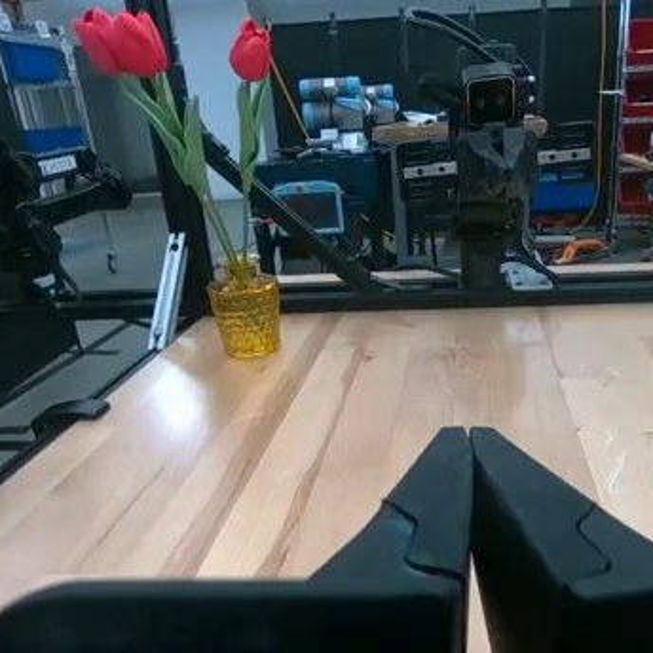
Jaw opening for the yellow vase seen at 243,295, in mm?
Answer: 66 mm
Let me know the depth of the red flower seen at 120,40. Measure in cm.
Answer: 45.5 cm, roughly.
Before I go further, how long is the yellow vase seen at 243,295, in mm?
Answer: Probably 99 mm.
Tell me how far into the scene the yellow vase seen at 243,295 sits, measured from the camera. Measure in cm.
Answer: 63.0 cm.
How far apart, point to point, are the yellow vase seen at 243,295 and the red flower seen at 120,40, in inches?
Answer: About 9.9 in, straight-line.
